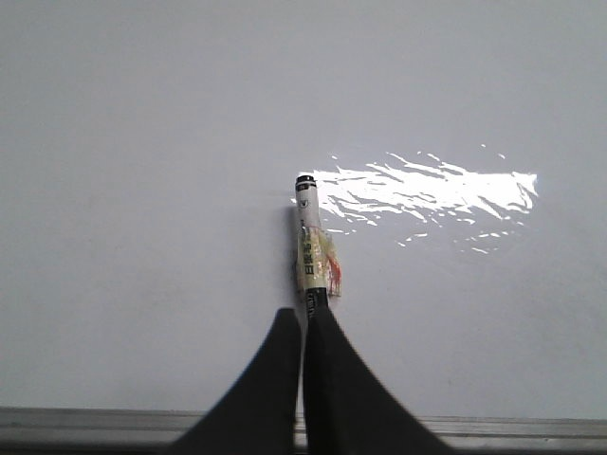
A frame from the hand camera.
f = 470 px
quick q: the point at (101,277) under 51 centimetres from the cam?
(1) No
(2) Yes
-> 2
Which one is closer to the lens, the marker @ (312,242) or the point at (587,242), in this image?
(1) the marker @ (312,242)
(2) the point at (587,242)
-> 1
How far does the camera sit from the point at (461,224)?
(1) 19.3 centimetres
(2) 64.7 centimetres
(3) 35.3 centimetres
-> 3
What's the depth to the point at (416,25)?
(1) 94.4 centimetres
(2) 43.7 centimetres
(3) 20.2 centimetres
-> 2
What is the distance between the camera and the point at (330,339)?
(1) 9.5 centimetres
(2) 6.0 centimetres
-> 1
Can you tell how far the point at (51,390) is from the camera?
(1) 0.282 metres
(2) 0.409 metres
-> 1
